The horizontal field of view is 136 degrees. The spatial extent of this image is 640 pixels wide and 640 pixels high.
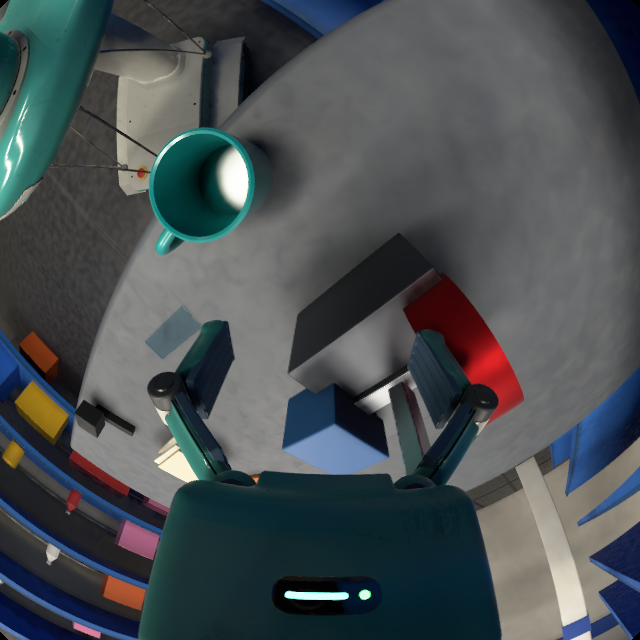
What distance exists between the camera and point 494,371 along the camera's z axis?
0.119 meters

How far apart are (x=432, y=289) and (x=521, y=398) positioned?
89 millimetres

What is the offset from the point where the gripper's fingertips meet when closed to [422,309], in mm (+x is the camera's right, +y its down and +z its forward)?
(58, -18, 15)

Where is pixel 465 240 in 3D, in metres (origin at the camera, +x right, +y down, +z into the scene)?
(0.142, -0.078, 0.229)

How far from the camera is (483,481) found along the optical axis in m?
0.536

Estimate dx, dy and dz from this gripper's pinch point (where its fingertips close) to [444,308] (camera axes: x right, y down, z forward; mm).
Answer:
(67, -19, 4)

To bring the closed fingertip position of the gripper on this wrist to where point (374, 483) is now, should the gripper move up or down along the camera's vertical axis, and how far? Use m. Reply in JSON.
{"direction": "down", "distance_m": 0.026}

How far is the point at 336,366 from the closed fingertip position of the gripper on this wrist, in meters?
0.063

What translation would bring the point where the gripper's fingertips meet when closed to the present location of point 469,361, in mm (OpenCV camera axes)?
(76, 9, -11)

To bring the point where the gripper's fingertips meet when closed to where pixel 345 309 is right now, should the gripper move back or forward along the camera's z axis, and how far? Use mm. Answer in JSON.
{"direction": "forward", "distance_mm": 65}

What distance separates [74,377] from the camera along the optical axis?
1559mm

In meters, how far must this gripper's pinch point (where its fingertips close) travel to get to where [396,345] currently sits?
0.070

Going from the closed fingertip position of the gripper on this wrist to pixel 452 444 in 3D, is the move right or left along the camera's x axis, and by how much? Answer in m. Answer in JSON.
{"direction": "right", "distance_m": 0.040}

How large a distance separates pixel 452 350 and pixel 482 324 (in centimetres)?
2.1

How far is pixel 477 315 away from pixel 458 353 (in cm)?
2.3

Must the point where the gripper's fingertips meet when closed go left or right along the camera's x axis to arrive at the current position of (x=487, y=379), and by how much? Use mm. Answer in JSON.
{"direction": "right", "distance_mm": 86}

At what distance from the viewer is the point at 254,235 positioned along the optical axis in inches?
9.18

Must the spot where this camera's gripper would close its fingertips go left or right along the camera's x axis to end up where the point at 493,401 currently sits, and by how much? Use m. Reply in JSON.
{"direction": "right", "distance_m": 0.064}

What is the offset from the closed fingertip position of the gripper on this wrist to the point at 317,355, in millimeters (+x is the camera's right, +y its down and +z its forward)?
(-4, 13, 53)

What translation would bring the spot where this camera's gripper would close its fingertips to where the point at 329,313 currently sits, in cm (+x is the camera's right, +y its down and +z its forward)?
(0.5, -1.8, 8.2)
